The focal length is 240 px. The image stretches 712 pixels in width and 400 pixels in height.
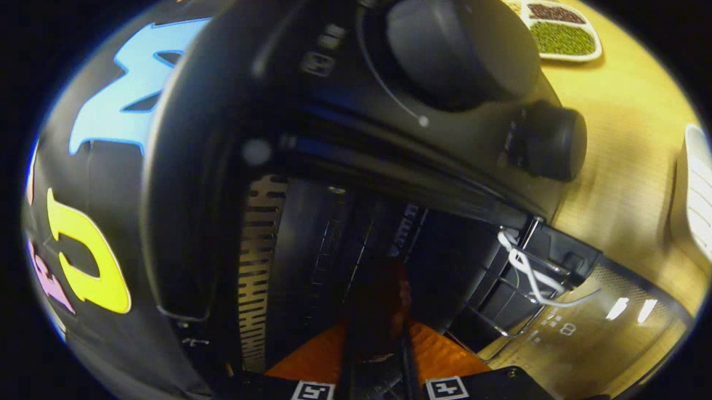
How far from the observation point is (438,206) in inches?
2.74

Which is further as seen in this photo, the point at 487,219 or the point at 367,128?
the point at 487,219

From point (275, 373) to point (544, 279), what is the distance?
0.119 m

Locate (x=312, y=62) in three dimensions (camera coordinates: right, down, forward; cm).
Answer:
(-0.8, -2.9, 3.4)

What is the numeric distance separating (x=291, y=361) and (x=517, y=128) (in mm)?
129

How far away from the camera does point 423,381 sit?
0.173 feet

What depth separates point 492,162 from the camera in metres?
0.063

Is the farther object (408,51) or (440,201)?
(440,201)

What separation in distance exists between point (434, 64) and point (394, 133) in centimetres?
2.0

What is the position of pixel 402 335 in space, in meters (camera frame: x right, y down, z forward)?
(0.021, 0.073, 0.091)

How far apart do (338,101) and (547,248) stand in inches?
5.18

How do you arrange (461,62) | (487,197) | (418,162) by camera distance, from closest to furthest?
(461,62) → (418,162) → (487,197)

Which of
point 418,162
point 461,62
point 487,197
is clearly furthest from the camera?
point 487,197

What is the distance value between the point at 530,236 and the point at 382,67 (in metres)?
0.129

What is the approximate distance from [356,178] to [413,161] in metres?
0.015

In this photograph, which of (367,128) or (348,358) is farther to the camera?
(348,358)

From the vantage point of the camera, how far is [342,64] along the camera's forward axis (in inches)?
1.44

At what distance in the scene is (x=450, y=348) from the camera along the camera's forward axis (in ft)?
0.233

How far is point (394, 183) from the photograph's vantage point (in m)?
0.057

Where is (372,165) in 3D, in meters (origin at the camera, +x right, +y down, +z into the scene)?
(0.004, -0.009, 0.051)

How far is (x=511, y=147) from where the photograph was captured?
65 mm

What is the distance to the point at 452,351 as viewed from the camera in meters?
0.068

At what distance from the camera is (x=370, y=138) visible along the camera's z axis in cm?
4.7
